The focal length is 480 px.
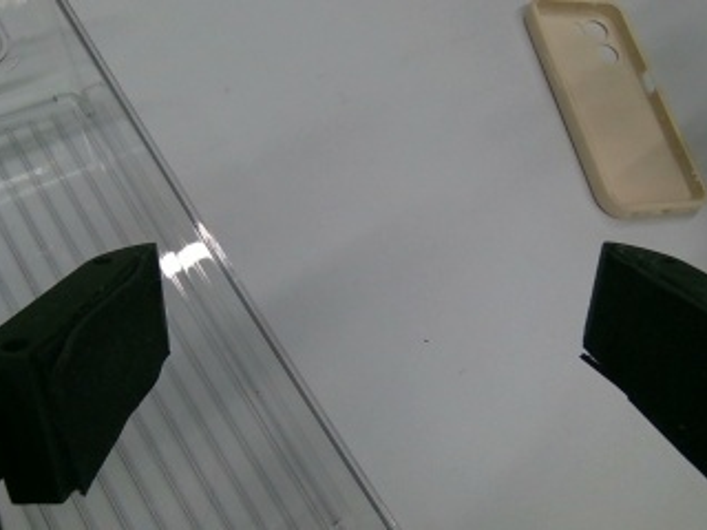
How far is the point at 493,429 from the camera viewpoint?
22.6cm

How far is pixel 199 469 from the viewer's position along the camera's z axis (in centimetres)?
18.8

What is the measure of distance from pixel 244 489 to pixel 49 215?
14.4cm

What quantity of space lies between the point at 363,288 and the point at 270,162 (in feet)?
0.264

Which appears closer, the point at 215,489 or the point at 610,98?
the point at 215,489

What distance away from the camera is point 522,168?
0.288 metres

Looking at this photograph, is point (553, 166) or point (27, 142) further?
point (553, 166)

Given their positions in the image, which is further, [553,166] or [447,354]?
[553,166]

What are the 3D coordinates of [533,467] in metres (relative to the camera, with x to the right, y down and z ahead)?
(0.084, 0.095, 0.224)

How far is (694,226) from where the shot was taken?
308 millimetres

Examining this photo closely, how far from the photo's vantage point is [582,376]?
24.8 centimetres

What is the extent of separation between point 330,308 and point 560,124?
200mm

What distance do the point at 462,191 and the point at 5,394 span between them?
243 millimetres

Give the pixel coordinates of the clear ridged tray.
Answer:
[12,188]

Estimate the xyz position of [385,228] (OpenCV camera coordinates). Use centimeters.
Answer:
(1.6, -1.9, 24.9)

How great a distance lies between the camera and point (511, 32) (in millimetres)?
330

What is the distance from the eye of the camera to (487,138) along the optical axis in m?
0.289

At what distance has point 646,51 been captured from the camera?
36.0 cm

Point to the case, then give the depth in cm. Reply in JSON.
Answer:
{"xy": [613, 109], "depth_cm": 32.6}
